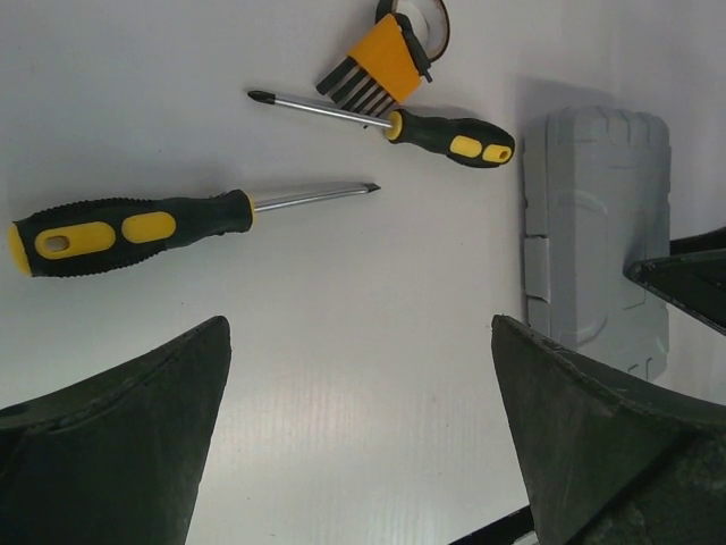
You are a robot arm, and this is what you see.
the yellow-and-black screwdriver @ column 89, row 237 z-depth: 6 in
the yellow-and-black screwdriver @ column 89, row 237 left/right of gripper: left
